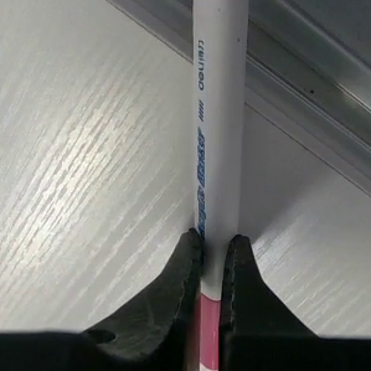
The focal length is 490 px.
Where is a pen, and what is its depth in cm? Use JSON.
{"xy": [215, 135], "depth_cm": 11.7}
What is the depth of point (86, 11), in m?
0.114
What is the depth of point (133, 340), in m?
0.070
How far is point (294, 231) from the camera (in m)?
0.143
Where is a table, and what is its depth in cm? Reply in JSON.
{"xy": [1, 171], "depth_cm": 13.3}
